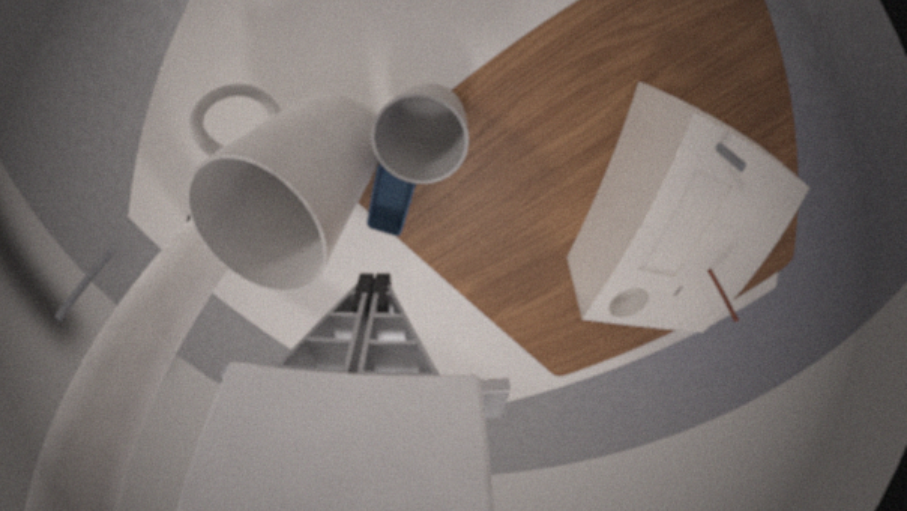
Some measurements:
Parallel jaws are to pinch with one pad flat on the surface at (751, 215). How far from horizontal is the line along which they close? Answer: 90°
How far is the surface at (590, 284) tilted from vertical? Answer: 0°
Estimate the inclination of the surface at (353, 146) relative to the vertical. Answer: 2°
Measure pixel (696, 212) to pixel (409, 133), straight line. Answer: 22.2 cm
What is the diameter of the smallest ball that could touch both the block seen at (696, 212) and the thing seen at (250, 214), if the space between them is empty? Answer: 18.9 cm
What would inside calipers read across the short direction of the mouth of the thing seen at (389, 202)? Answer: 2.9 cm
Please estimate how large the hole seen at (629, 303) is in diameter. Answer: 3.7 cm
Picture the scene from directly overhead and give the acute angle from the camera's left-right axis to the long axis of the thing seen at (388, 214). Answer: 72°
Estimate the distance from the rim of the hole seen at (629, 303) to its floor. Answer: 1.8 cm
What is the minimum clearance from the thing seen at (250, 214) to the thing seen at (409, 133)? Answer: 1.3 cm
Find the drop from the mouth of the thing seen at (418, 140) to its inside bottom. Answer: 5.2 cm
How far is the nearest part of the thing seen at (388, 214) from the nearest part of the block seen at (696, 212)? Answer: 15.6 cm
